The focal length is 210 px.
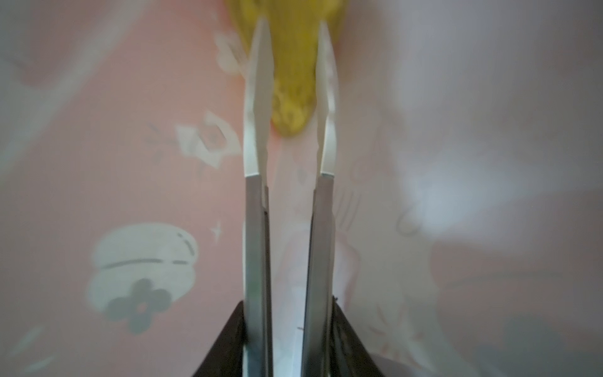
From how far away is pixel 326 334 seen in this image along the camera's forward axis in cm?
8.0

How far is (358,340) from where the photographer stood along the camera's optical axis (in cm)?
7.2

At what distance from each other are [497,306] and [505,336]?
1.4cm

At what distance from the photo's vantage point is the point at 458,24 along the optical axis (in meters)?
0.13

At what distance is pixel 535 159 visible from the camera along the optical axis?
0.10 m

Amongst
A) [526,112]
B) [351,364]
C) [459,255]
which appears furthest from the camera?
[459,255]

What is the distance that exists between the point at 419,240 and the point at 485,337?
0.185ft

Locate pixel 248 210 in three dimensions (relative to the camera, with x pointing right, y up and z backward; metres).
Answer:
(-0.016, -0.008, -0.086)

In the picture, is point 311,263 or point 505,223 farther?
point 505,223

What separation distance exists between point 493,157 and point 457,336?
102mm

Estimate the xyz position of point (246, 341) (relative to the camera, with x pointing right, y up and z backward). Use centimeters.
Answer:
(-1.5, -5.1, -7.6)

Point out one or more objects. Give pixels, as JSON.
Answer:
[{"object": "yellow croissant", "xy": [293, 97]}]

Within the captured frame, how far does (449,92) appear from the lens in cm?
13.2

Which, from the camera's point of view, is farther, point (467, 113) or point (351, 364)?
point (467, 113)

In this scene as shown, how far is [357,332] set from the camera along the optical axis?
0.19m

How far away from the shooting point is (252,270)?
3.18 inches

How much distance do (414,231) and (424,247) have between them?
0.45 inches

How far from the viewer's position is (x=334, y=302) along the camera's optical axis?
9.0cm
